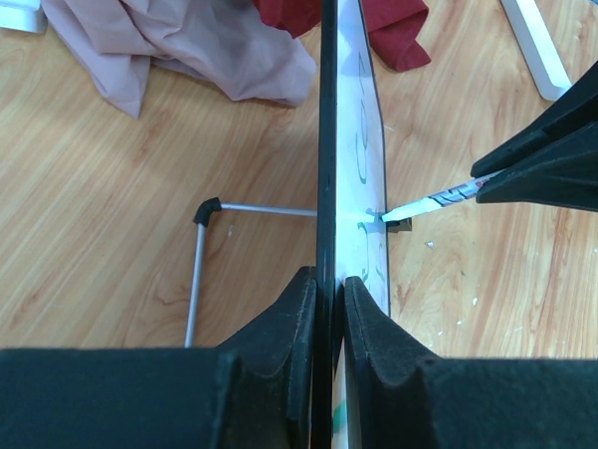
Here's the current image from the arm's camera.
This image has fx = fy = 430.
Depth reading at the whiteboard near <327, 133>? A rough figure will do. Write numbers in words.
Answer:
one hundred forty-four millimetres
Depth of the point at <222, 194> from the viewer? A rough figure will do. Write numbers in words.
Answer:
three hundred forty-five millimetres
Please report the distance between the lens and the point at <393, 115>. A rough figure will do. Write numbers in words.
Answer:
four hundred ten millimetres
